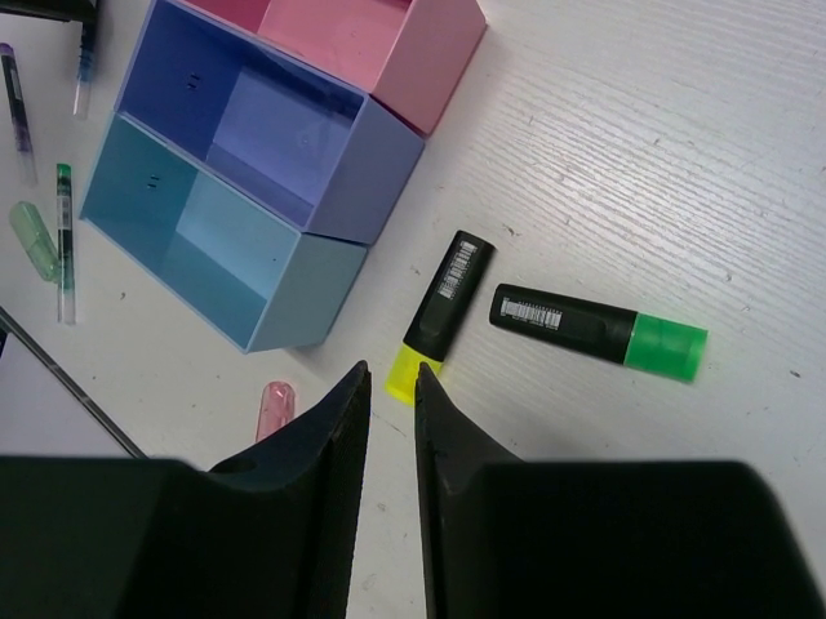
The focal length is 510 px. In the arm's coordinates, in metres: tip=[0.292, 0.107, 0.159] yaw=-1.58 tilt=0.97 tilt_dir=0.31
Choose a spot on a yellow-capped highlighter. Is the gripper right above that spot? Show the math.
Yellow-capped highlighter: at (442, 310)
Spot straight below the gripper: (511, 351)
Offset right in the image ≈ -0.036 m
Offset up in the image ≈ 0.023 m
Image right, in the arm's axes = (cos(yaw), sin(yaw)) = (cos(-1.58), sin(-1.58)) = (-0.009, -1.000)
Image up, in the arm's axes = (-sin(yaw), cos(yaw)) = (1.000, -0.009)
Move = offset right × image right + offset up × image up = -0.036 × (-0.009, -1.000) + 0.023 × (1.000, -0.009) = (0.023, 0.036) m
Goal = tip + move = (0.292, 0.107) + (0.023, 0.036) = (0.315, 0.143) m
Length of the move = √(0.023² + 0.036²) = 0.043 m
Lined up (within 0.02 m)? 0.043 ≥ 0.02, so no
